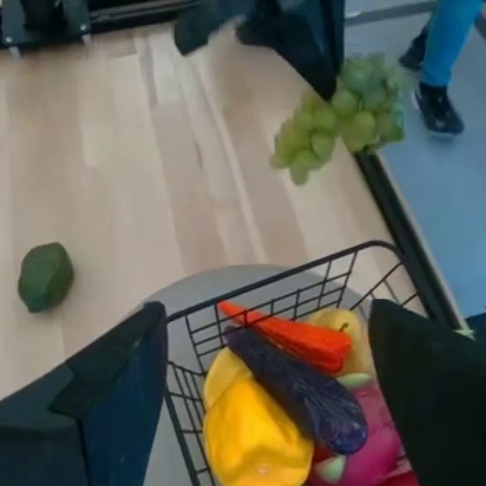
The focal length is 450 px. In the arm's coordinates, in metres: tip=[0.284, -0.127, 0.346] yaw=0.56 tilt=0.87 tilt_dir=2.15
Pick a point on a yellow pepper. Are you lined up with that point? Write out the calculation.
Yellow pepper: at (259, 450)
Going straight down, the gripper lands at: (245, 435)
Error right in the image: about 0.010 m
Error up in the image: about -0.009 m
Image right, in the arm's axes = (cos(yaw), sin(yaw)) = (cos(0.56), sin(0.56)) = (0.847, 0.531)
Image up, in the arm's axes = (-sin(yaw), cos(yaw)) = (-0.531, 0.847)
Move = error right * image right + error up * image up = 0.010 * (0.847, 0.531) + (-0.009) * (-0.531, 0.847) = (0.013, -0.002) m
Target = tip + move = (0.284, -0.127) + (0.013, -0.002) = (0.297, -0.129) m
Length of the move = sqrt(0.013^2 + (-0.002)^2) = 0.013 m
Lined up (within 0.02 m)? 0.013 < 0.02, so yes
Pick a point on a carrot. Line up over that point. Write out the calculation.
Carrot: at (320, 345)
Going straight down, the gripper lands at: (245, 435)
Error right in the image: about 0.063 m
Error up in the image: about 0.073 m
Image right, in the arm's axes = (cos(yaw), sin(yaw)) = (cos(0.56), sin(0.56)) = (0.847, 0.531)
Image up, in the arm's axes = (-sin(yaw), cos(yaw)) = (-0.531, 0.847)
Move = error right * image right + error up * image up = 0.063 * (0.847, 0.531) + 0.073 * (-0.531, 0.847) = (0.015, 0.095) m
Target = tip + move = (0.284, -0.127) + (0.015, 0.095) = (0.299, -0.032) m
Length of the move = sqrt(0.015^2 + 0.095^2) = 0.096 m
Lined up to begin with (within 0.02 m)? 0.096 >= 0.02, so no
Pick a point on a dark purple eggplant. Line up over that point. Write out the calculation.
Dark purple eggplant: at (317, 402)
Going straight down, the gripper lands at: (245, 435)
Error right in the image: about 0.050 m
Error up in the image: about 0.020 m
Image right, in the arm's axes = (cos(yaw), sin(yaw)) = (cos(0.56), sin(0.56)) = (0.847, 0.531)
Image up, in the arm's axes = (-sin(yaw), cos(yaw)) = (-0.531, 0.847)
Move = error right * image right + error up * image up = 0.050 * (0.847, 0.531) + 0.020 * (-0.531, 0.847) = (0.032, 0.043) m
Target = tip + move = (0.284, -0.127) + (0.032, 0.043) = (0.316, -0.084) m
Length of the move = sqrt(0.032^2 + 0.043^2) = 0.054 m
Lined up to begin with (within 0.02 m)? 0.054 >= 0.02, so no
